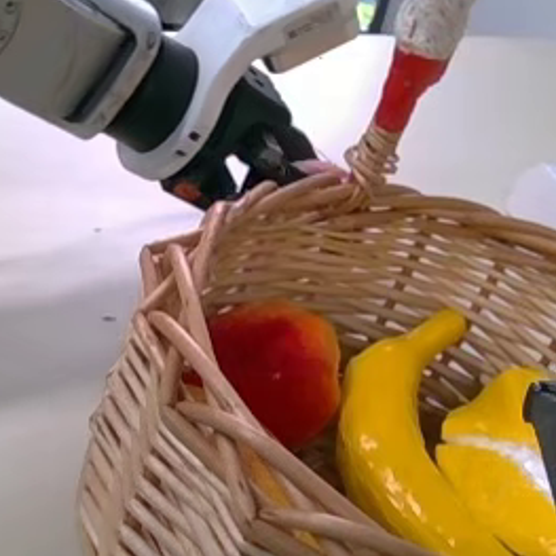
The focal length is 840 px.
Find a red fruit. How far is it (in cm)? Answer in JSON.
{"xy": [273, 368], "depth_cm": 27.7}
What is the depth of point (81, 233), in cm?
42.3
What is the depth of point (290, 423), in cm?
28.5
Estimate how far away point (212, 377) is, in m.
0.18
